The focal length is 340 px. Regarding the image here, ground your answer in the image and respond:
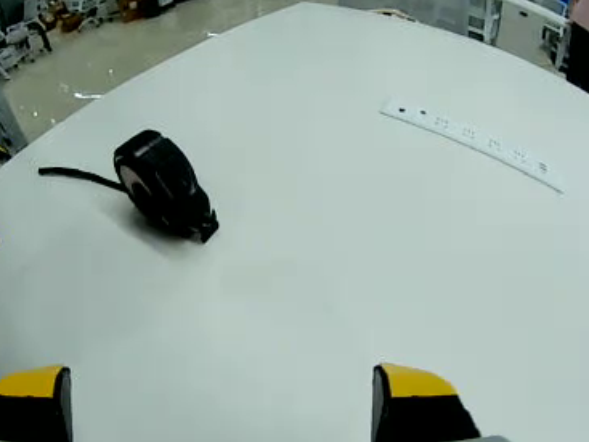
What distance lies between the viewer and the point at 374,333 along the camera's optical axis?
24.4 cm

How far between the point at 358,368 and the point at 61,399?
0.643 feet

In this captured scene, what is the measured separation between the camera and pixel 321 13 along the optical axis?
0.826 metres

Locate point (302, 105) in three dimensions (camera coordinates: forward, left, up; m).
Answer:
(0.459, -0.015, 0.161)

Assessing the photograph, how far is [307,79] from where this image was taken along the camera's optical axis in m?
0.518

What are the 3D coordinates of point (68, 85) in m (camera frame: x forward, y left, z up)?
(2.335, 1.948, 1.210)

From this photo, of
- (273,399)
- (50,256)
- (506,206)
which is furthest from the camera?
(506,206)

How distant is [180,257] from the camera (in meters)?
0.284

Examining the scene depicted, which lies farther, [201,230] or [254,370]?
[201,230]

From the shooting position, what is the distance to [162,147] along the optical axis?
26.4 centimetres

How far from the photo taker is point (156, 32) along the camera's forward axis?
3.092 m

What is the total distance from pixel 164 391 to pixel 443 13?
1.154m

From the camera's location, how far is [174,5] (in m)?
3.847

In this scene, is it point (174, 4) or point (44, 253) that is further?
point (174, 4)

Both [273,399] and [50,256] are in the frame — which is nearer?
[273,399]

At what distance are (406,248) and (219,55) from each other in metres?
0.521

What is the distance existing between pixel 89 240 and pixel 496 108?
63.1cm

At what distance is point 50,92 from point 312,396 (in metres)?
3.232

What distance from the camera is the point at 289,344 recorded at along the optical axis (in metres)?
0.237

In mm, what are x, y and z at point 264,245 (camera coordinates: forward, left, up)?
(297, 27, -21)

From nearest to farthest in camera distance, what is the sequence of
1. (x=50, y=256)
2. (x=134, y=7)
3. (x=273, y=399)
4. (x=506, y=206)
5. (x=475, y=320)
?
1. (x=273, y=399)
2. (x=475, y=320)
3. (x=50, y=256)
4. (x=506, y=206)
5. (x=134, y=7)

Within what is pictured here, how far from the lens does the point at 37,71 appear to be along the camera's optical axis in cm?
271.0

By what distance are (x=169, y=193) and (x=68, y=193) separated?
17.6 centimetres
